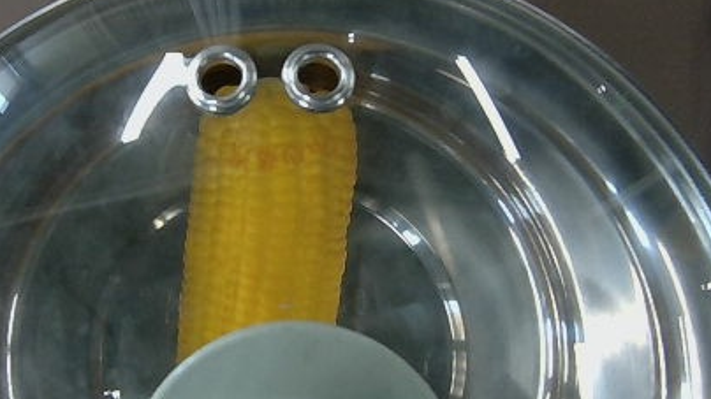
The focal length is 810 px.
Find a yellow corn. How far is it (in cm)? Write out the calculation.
Position in the image: (275, 162)
Edges: (188, 215), (345, 233)
Size in pixels = sqrt((345 - 188)^2 + (233 - 215)^2) = 158 px
True size ≈ 4.8 cm
Distance from the camera = focal length * true size / size in pixels = 810 * 4.8 / 158 = 24.6 cm
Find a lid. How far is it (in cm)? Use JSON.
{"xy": [263, 130], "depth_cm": 23.5}
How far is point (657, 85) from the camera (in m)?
0.33
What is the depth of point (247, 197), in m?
0.24
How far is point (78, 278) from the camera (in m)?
0.27
